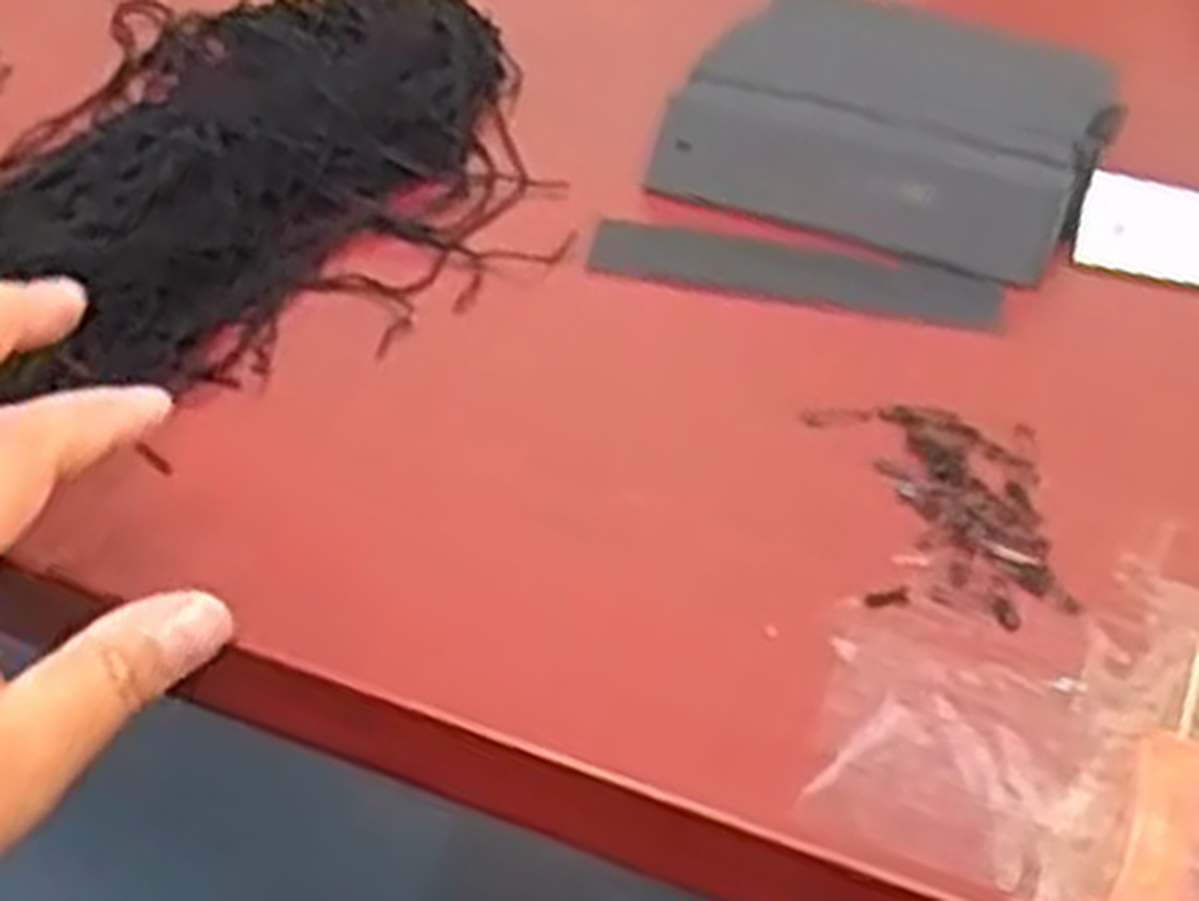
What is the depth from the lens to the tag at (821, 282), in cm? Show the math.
Edge pixels: (590, 243), (1002, 303)
True size across the line of sight ≈ 12.9 cm
Apparent size = √((1002 − 590)² + (303 − 243)²) = 416 px
Focal length ≈ 1810 px
Distance from the camera = focal length × true size ÷ apparent size = 1810 × 12.9 ÷ 416 = 56.1 cm
